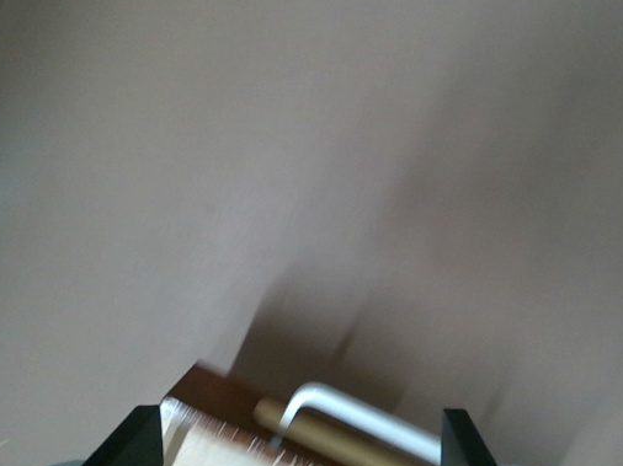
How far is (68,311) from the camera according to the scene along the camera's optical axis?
0.511 metres

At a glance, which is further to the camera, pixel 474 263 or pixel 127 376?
pixel 127 376

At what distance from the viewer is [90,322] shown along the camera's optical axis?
510 mm

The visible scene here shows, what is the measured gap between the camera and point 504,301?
466 millimetres

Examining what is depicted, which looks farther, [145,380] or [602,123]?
[145,380]

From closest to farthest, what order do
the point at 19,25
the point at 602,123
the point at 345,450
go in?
the point at 345,450 → the point at 602,123 → the point at 19,25

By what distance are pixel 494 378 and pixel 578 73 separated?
1.015ft

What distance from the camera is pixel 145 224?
49.3 centimetres

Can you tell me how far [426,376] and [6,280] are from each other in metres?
0.451

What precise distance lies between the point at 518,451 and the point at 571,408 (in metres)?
0.072

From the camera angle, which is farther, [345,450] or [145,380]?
[145,380]

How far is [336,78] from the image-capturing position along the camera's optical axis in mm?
458

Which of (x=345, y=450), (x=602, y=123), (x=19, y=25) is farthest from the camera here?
(x=19, y=25)

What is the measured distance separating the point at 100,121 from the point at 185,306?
0.668 ft

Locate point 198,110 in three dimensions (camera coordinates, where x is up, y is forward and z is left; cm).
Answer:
(12.0, 47.5, 10.9)

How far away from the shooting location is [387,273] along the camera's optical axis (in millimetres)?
475

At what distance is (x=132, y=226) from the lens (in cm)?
49.4

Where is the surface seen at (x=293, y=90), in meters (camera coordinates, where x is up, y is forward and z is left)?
(0.137, 0.464, 0.017)

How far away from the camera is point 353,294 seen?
480mm

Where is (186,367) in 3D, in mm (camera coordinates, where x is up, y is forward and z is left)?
(-142, 506, 131)

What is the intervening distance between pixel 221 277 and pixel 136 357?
0.423ft

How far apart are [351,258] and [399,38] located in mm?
215

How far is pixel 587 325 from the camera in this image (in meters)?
0.461
